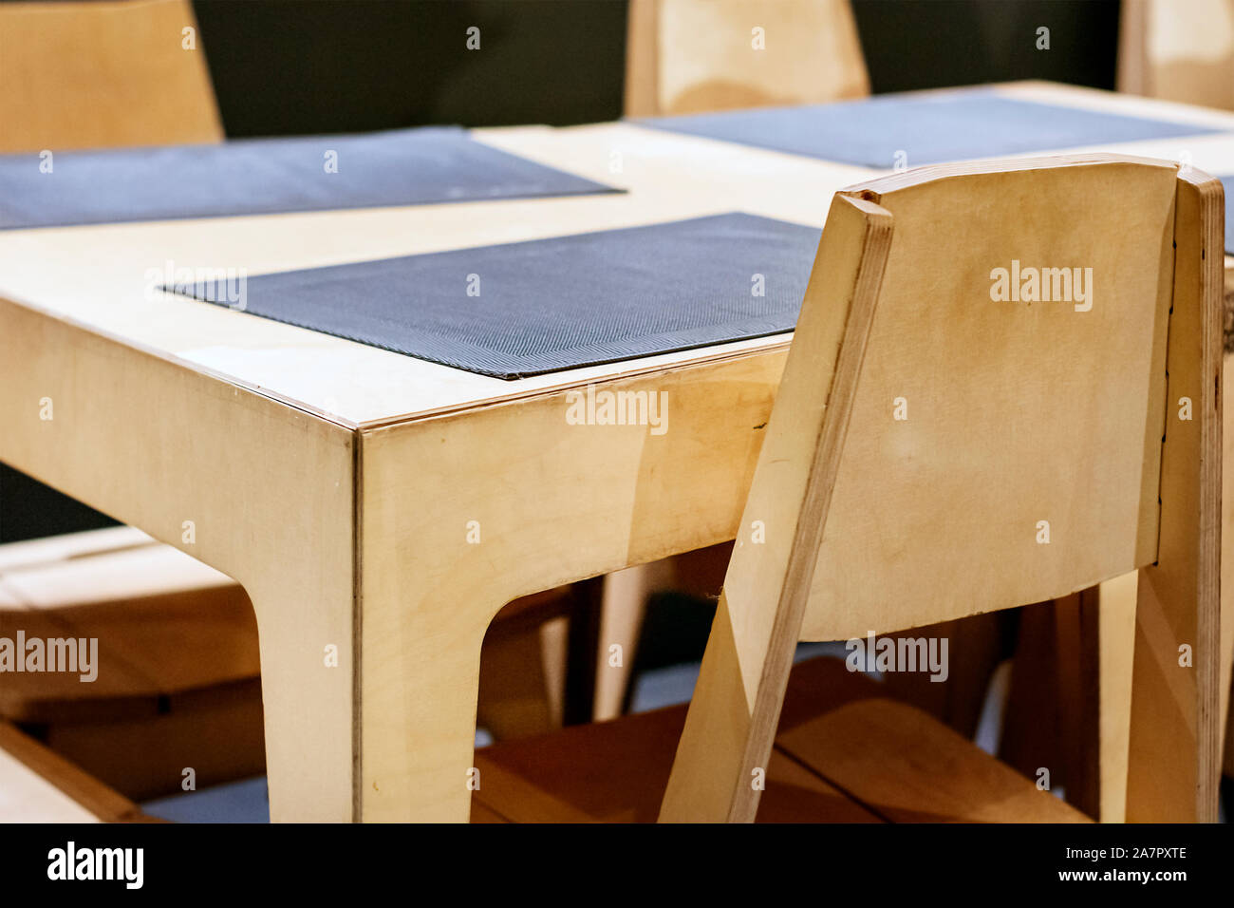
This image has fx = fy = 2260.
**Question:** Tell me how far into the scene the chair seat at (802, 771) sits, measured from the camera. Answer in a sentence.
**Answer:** The chair seat at (802, 771) lies at roughly 1.62 m from the camera.

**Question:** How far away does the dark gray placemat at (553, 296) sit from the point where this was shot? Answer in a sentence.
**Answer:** From the lens, the dark gray placemat at (553, 296) is about 1.53 m away.

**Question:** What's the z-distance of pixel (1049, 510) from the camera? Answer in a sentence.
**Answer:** Pixel (1049, 510) lies at roughly 1.42 m from the camera.

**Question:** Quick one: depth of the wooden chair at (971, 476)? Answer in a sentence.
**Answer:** The depth at the wooden chair at (971, 476) is 1.37 m.

